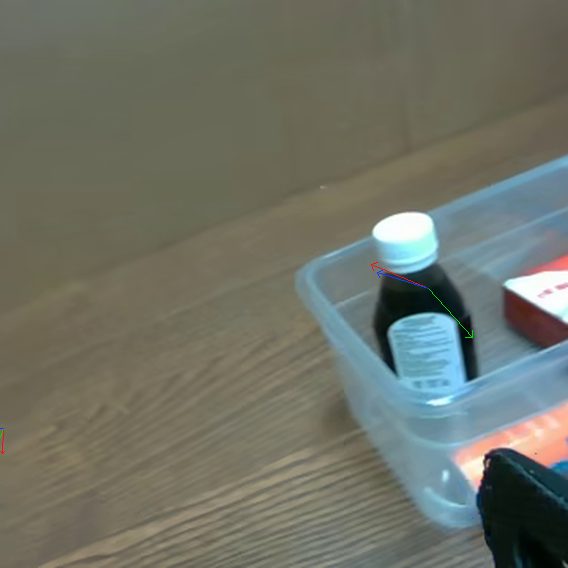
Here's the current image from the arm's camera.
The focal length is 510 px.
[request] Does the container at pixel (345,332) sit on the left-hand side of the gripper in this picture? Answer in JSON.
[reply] {"result": false}
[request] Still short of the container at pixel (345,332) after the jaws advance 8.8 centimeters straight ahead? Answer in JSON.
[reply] {"result": true}
